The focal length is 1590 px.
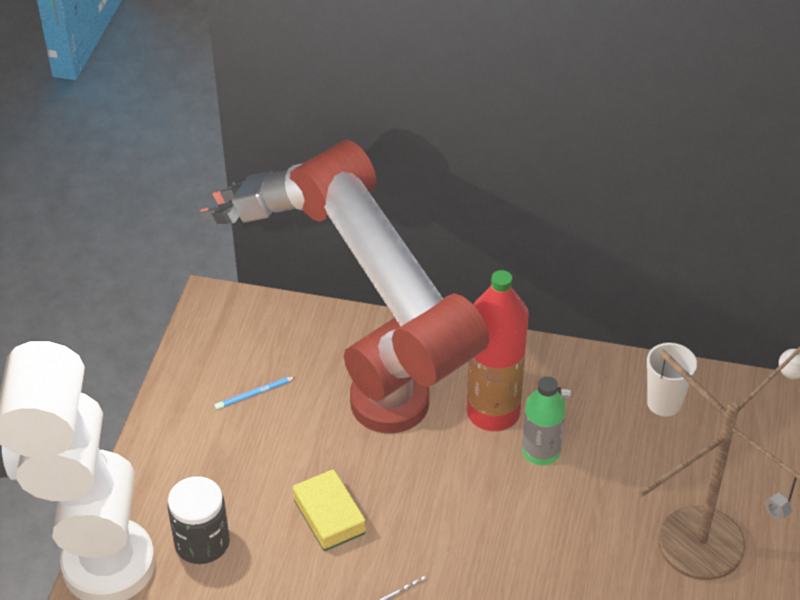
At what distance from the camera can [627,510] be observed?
8.064 feet

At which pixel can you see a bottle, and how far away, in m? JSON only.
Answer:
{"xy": [499, 358], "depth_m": 2.435}

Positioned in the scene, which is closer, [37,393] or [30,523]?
[37,393]

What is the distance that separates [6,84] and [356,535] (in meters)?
2.19

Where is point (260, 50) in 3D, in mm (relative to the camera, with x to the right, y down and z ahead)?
(-240, -429, 2738)

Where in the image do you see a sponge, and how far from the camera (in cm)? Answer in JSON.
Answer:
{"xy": [329, 510], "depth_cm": 241.5}

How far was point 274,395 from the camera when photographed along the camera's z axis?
8.591ft

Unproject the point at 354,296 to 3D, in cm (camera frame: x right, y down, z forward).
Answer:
(-9.0, -0.7, 313.7)

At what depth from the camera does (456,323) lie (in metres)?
2.32

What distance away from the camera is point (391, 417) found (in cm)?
254.1

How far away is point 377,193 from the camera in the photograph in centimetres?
292.1

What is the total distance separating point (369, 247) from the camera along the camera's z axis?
247.7 cm

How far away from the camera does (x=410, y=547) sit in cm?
241.2

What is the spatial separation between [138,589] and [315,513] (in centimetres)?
28.5

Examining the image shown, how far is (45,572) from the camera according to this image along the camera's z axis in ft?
10.25

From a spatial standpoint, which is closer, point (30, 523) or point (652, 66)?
point (652, 66)

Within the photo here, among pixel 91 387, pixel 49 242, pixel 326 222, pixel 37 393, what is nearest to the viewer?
pixel 37 393

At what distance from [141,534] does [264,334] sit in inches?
18.25

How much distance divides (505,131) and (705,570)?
0.84 meters
